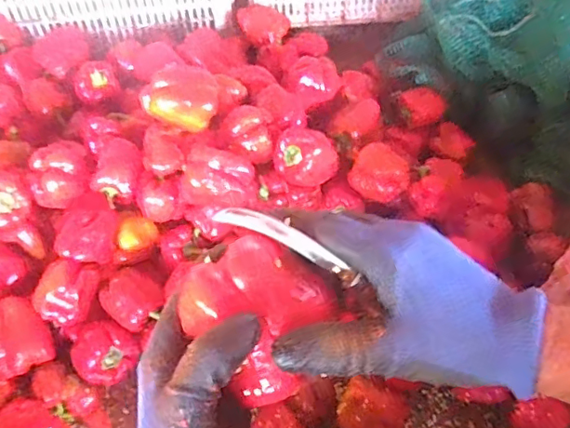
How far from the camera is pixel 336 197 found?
88.7cm

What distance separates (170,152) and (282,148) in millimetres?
176

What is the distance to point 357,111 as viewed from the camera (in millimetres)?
960

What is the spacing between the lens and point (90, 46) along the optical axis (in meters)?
1.190

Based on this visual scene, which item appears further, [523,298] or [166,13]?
[166,13]

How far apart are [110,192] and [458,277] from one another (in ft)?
2.177

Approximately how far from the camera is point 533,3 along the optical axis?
3.625 feet

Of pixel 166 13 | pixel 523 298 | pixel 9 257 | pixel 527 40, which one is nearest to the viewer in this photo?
pixel 523 298

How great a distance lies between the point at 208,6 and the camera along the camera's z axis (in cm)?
119.1

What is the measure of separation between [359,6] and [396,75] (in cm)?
25.2

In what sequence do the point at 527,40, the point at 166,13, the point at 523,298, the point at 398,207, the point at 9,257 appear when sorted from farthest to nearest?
the point at 166,13 → the point at 527,40 → the point at 398,207 → the point at 9,257 → the point at 523,298

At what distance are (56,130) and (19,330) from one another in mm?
437

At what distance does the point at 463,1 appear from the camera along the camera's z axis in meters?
1.116

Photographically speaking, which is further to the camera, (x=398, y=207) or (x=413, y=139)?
(x=413, y=139)

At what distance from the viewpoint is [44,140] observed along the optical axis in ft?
3.511

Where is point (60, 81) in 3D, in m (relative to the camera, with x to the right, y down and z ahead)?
(-0.452, -0.267, 1.104)

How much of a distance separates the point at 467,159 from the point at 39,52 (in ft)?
2.871

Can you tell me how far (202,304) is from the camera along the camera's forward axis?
31.6 cm

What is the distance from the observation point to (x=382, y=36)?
1.326 metres

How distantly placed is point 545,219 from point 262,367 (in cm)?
80.3

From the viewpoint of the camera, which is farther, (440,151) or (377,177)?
(440,151)

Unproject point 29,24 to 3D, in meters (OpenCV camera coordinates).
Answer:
(-0.534, -0.395, 1.142)

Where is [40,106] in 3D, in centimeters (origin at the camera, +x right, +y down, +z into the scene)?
(-47.5, -20.9, 106.3)
